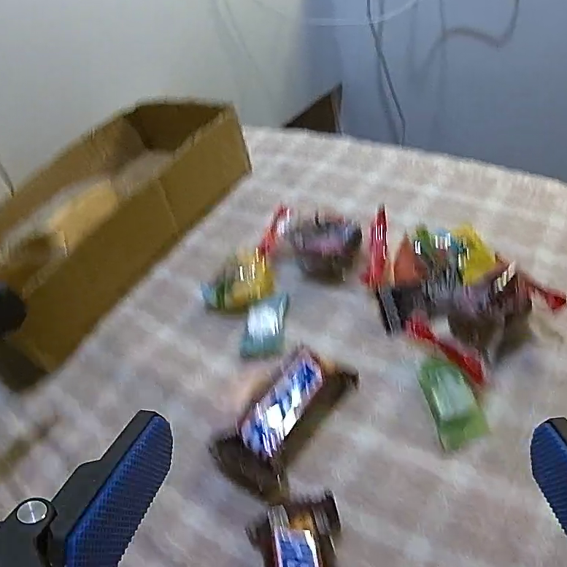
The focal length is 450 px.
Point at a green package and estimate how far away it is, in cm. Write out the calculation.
Location: (456, 412)
Opposite edges: (429, 408), (473, 392)
Apparent size = √((473 - 429)² + (408 - 392)²) = 47 px
True size ≈ 2.4 cm
Depth = focal length · true size / apparent size = 450 · 2.4 / 47 = 23.0 cm
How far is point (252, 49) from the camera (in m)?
0.621
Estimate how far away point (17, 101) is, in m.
0.349
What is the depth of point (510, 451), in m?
0.202
